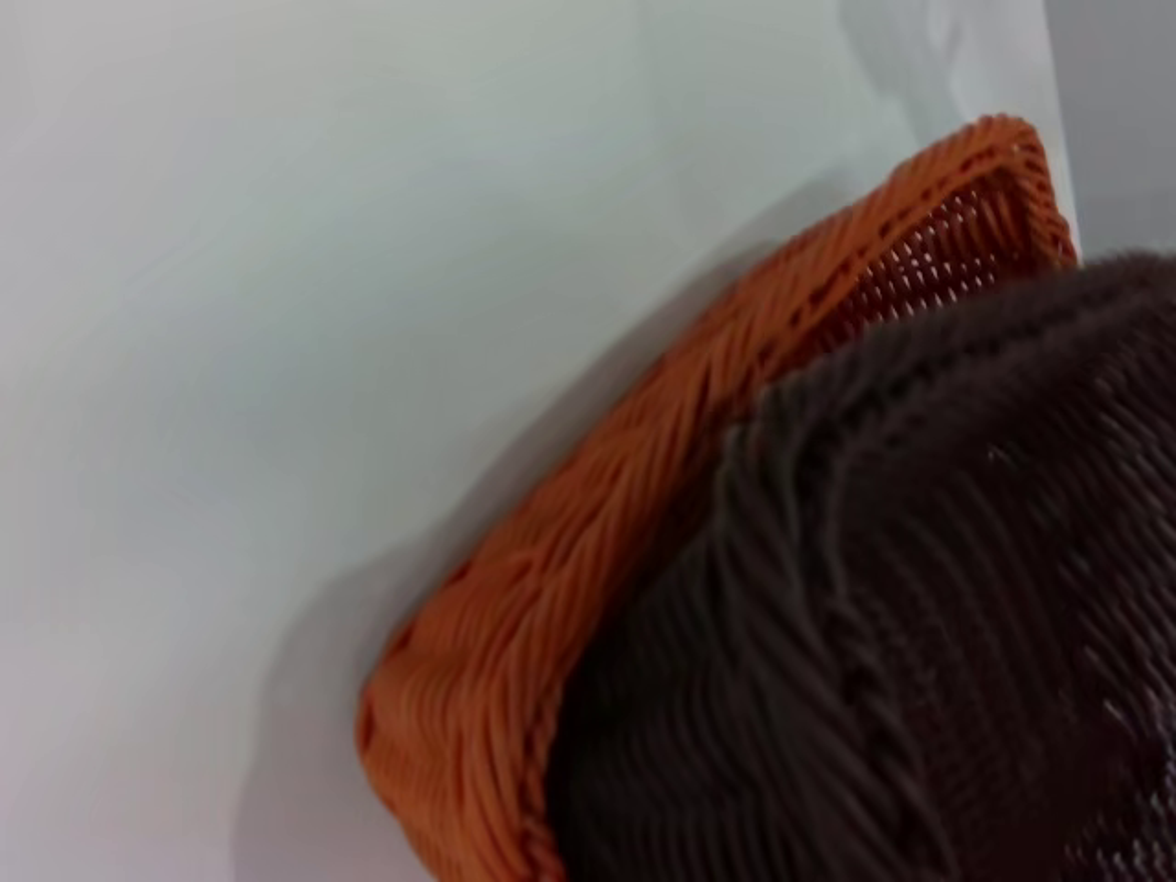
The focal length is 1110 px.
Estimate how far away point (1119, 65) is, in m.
0.68
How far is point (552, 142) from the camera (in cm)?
32.2
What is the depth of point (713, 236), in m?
0.38
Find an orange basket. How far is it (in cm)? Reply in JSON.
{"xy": [588, 572], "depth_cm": 21.6}
